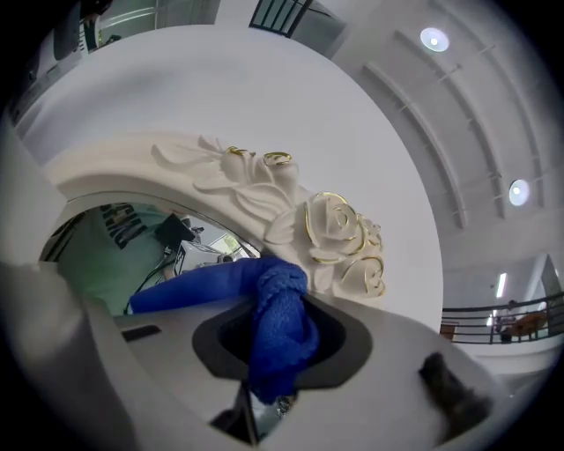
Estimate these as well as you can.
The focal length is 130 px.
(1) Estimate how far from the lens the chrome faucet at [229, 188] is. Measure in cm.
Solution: I don't see a chrome faucet.
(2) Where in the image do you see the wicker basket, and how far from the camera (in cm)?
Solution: I'd need a view that shows the wicker basket, and this one doesn't.
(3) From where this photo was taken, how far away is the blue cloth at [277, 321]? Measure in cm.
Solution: Depth: 7.1 centimetres.
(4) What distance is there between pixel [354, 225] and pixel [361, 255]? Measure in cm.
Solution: The distance is about 2.4 centimetres.
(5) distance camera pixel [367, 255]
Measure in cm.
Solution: It's about 9.6 centimetres away.
